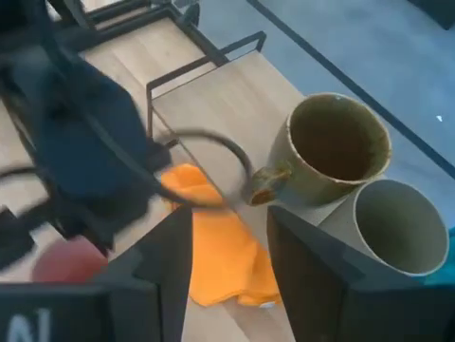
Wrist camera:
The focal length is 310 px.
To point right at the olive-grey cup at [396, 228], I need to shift 6 in right and 3 in down.
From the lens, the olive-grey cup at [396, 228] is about 11 in away.
